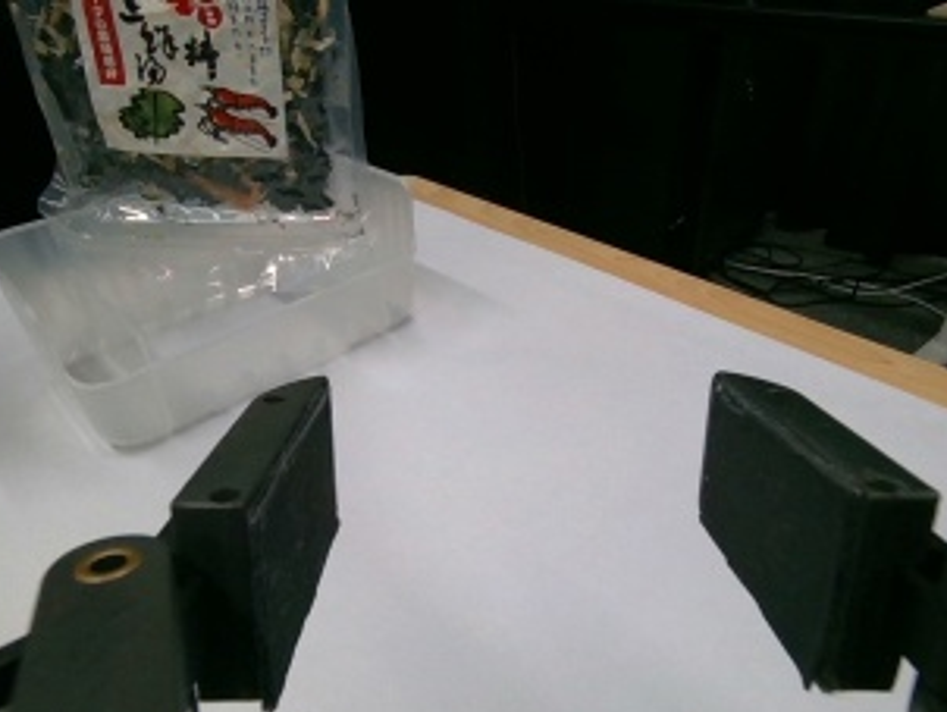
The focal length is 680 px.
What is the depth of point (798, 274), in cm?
190.7
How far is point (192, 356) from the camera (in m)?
0.362
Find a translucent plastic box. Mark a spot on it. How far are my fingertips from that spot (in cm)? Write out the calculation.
Where the fingertips would meet: at (516, 415), depth ≈ 11.2 cm
Translucent plastic box: at (174, 327), depth ≈ 47.8 cm
Ahead = object depth − fingertip depth = 47.8 − 11.2 = 36.6 cm
Right of the fingertips ≈ -21.2 cm
Down from the fingertips ≈ -4.0 cm
Straight-line distance = √(ahead² + right² + down²) = √(36.6² + (-21.2)² + (-4.0)²) = 42.5 cm
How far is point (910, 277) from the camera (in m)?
1.878
